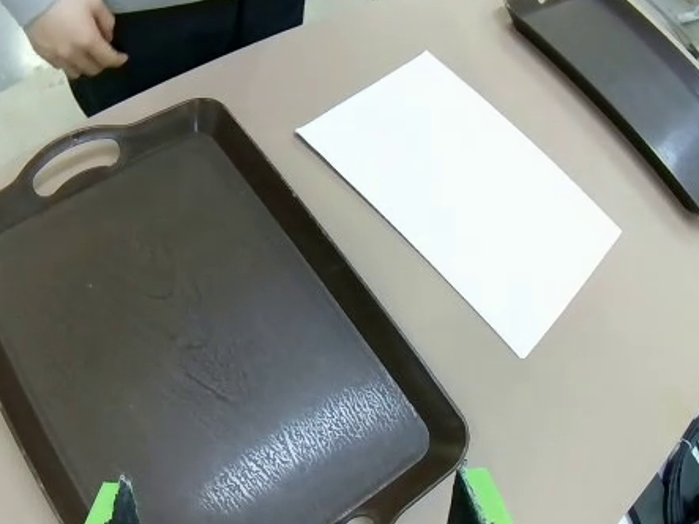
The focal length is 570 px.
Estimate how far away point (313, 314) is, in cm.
46.0
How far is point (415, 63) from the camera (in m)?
0.58
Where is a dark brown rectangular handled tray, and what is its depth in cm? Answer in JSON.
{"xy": [175, 335], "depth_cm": 43.8}
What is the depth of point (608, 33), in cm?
68.1
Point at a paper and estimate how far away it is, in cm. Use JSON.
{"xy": [477, 198], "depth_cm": 52.8}
